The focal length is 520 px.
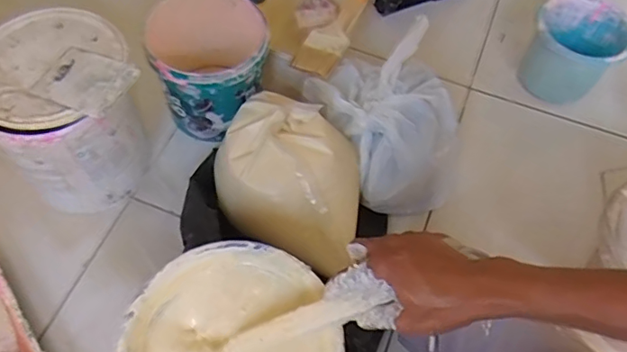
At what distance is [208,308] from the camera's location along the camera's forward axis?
1.729 ft

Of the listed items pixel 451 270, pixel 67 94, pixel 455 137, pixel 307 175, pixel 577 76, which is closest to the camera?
pixel 451 270

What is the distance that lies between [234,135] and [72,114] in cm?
19.8

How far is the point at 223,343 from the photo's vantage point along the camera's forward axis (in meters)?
0.500

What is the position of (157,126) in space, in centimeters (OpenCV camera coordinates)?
(-24.2, -7.7, 80.1)

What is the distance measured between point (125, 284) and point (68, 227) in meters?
0.123

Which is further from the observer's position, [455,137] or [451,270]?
[455,137]

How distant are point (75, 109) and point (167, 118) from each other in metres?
0.236

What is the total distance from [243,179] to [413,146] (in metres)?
0.227

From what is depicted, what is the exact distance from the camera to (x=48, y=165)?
2.009 feet

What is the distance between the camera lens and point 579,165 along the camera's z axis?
83.9cm

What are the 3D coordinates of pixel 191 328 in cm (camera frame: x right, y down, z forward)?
(-12.2, 15.3, 51.9)

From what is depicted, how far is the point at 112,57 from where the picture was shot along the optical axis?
0.604m

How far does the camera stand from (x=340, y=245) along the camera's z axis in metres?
0.651

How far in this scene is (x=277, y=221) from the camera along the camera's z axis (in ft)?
2.168

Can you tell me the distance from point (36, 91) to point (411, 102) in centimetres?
46.0

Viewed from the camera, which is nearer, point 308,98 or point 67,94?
point 67,94

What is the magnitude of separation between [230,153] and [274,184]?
71 mm

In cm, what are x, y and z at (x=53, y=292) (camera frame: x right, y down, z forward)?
(-33.7, 15.1, 66.6)

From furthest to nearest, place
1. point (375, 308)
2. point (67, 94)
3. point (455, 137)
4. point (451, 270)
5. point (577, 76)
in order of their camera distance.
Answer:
point (577, 76) → point (455, 137) → point (67, 94) → point (375, 308) → point (451, 270)

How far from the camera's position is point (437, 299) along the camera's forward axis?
37.4 cm

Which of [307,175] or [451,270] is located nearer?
[451,270]

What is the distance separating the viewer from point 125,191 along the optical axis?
0.739m
